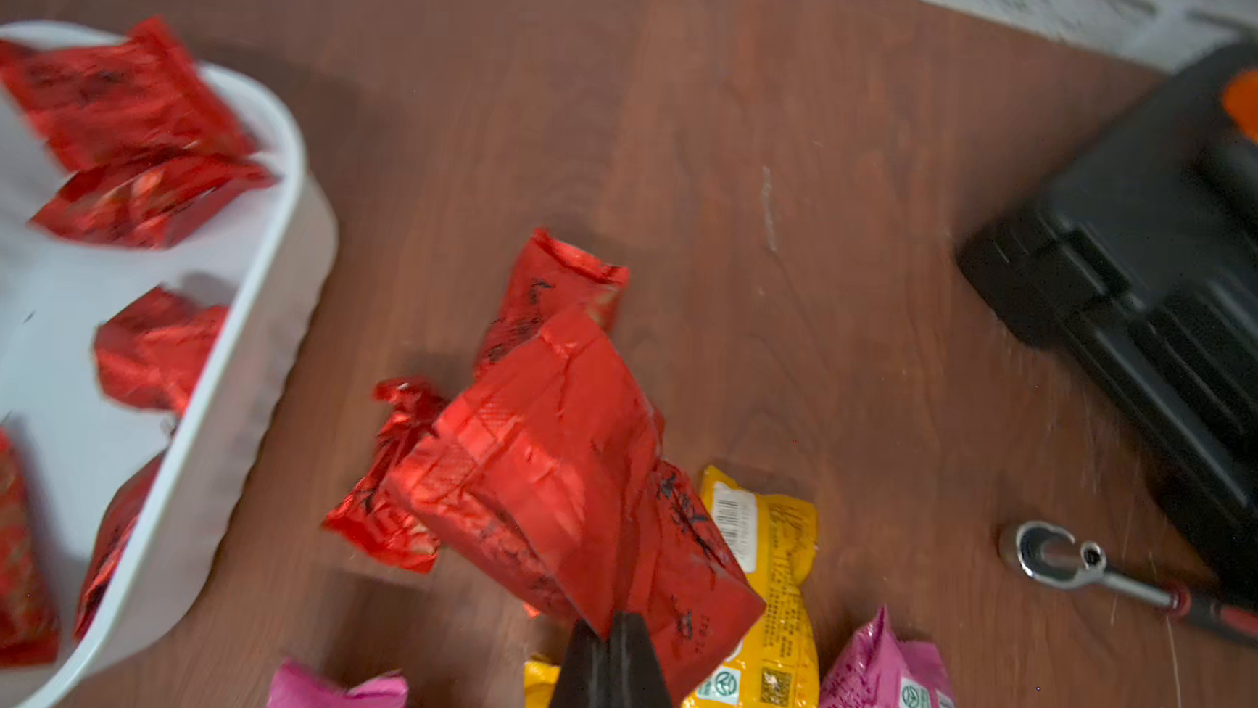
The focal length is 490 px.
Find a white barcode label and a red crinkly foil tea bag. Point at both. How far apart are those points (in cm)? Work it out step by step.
White barcode label: pixel (733, 503), depth ~ 22.6 cm
Red crinkly foil tea bag: pixel (540, 482), depth ~ 8.2 cm
Offset across the image ~ 7.8 cm
Depth offset = 22.6 - 8.2 = 14.4 cm
Straight-line distance = sqrt(offset across the image**2 + depth offset**2) = sqrt(7.8**2 + 14.4**2) = 16.4 cm
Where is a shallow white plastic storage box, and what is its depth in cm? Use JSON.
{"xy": [85, 279], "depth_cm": 24.3}
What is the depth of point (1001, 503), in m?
0.263
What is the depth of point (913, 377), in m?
0.276
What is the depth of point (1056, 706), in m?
0.242
